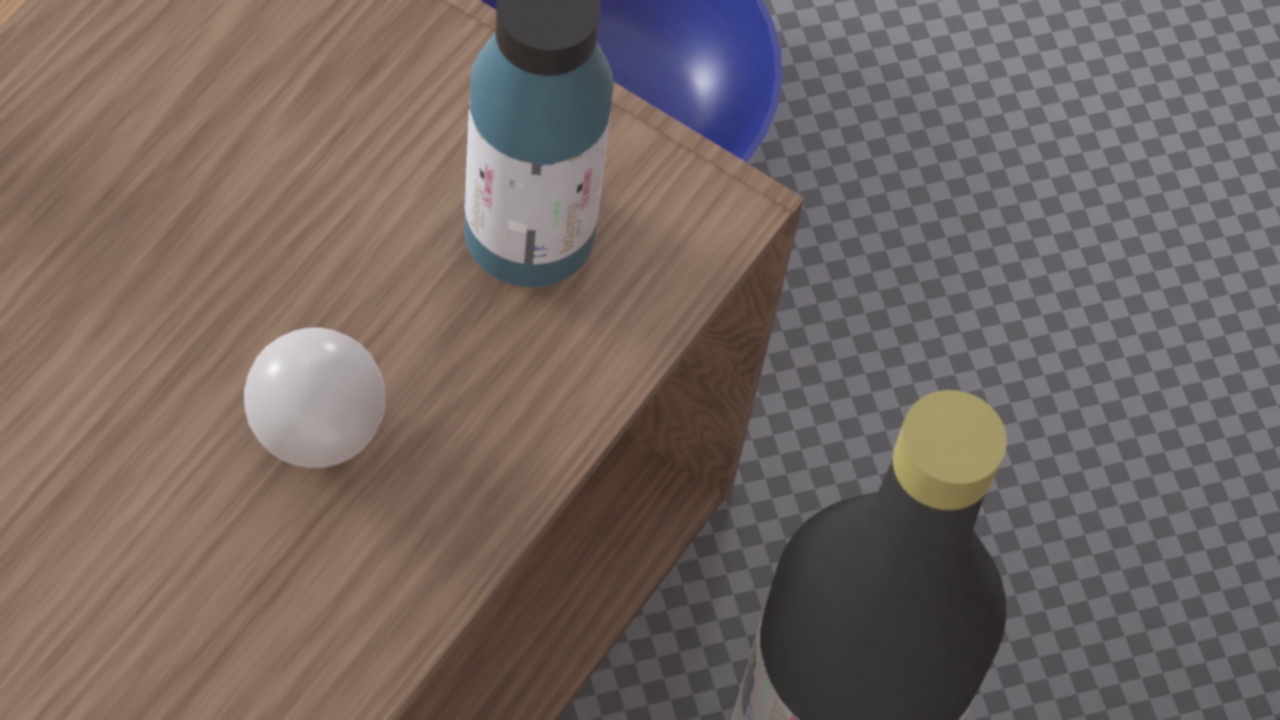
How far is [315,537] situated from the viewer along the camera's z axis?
2.717 feet

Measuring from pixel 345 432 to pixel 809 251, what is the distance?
38.2 centimetres

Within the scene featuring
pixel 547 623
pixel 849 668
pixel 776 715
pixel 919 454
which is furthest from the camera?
pixel 547 623

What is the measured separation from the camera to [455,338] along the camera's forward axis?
0.866 meters

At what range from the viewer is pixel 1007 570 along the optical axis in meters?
1.087

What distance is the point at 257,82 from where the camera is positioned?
90.7 centimetres

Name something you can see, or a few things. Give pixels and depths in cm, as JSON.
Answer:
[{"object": "bottle", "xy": [889, 586], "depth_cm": 82.3}]

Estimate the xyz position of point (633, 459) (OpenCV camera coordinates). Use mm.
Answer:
(-3, 40, 1090)

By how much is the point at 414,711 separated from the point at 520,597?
0.063 m

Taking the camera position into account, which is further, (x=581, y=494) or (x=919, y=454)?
(x=581, y=494)

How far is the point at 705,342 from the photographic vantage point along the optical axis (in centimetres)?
100.0

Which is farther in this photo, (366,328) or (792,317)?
(792,317)

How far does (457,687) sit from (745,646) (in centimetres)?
11.5

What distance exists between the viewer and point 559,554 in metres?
1.067

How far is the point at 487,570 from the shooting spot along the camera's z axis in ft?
2.714

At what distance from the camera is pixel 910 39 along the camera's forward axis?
1.210m

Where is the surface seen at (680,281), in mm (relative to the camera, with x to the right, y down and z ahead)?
(13, -26, 882)

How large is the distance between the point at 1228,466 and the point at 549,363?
1.230ft
